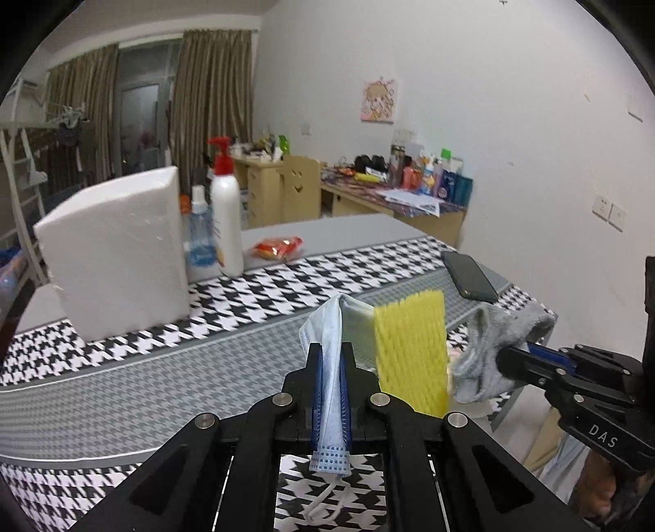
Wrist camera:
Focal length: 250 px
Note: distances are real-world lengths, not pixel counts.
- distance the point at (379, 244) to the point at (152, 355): 17.4 in
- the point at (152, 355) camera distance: 8.5 in
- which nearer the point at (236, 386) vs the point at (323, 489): The point at (323, 489)
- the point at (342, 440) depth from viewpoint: 3.1 in
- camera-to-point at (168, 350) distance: 8.9 in
